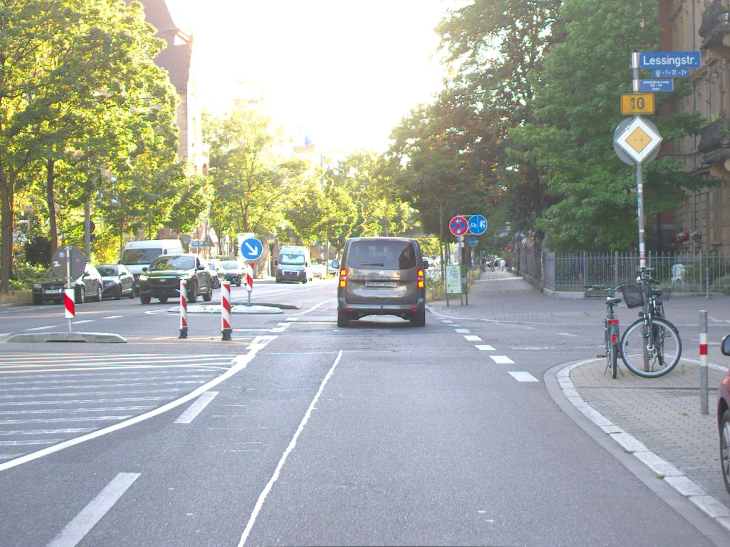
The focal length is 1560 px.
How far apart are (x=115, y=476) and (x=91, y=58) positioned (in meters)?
42.5

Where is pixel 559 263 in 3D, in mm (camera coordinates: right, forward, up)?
(6834, 54958, 363)

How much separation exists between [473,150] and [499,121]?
320 centimetres

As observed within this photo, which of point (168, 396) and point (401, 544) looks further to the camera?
point (168, 396)

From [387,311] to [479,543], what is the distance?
24.3 m

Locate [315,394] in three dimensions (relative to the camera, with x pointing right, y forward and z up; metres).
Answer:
(-0.51, 16.42, -1.27)

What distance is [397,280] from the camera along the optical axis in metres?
31.9

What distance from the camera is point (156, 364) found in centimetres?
2035

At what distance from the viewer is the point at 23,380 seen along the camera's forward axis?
17874mm

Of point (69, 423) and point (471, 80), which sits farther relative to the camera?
point (471, 80)

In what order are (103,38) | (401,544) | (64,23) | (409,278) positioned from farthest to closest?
(64,23) > (103,38) > (409,278) > (401,544)

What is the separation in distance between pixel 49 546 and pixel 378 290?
2396 centimetres

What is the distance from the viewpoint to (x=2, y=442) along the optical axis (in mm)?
12031

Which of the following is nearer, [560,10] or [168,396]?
[168,396]

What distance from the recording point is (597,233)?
166 ft

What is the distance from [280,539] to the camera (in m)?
8.24

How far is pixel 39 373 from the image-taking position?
19054mm

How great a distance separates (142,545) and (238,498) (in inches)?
58.4

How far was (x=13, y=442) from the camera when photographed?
12.1 metres

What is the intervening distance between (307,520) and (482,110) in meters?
55.2

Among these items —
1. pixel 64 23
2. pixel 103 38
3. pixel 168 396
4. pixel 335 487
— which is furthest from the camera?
pixel 64 23

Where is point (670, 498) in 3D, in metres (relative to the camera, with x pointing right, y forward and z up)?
(1.90, 9.71, -1.39)

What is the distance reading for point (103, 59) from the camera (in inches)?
2131
